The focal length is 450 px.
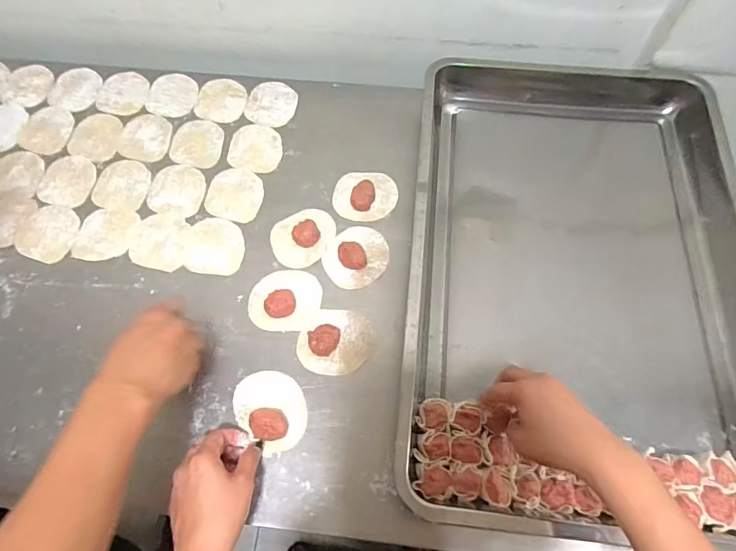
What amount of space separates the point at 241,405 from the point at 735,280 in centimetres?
56.5

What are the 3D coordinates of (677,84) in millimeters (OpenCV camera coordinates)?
(428, -265, 621)

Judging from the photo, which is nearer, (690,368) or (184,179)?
(690,368)

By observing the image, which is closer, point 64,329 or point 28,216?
point 64,329

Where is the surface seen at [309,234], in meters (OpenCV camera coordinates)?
(-0.073, -0.051, 0.561)

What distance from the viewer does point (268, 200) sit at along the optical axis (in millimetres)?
597

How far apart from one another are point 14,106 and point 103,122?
0.136 metres

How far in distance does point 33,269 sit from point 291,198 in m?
0.327

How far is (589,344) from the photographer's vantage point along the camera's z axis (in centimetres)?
51.0

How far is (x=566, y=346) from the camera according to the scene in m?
0.508

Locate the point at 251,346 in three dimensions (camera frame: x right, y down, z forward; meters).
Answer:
(-0.133, 0.081, 0.512)

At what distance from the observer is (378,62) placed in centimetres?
72.7

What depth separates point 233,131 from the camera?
2.123 ft

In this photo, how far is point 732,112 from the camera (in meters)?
0.658

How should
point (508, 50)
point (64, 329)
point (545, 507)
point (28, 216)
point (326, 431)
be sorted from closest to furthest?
point (545, 507) < point (326, 431) < point (64, 329) < point (28, 216) < point (508, 50)

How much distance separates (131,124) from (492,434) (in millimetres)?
639

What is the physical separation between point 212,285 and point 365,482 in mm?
287

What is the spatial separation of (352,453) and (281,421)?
0.081 metres

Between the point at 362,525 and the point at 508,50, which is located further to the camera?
the point at 508,50

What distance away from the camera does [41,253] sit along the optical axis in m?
0.559

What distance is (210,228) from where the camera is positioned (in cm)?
58.0

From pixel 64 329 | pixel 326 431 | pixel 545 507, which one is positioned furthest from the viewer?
pixel 64 329

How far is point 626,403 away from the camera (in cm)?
48.1
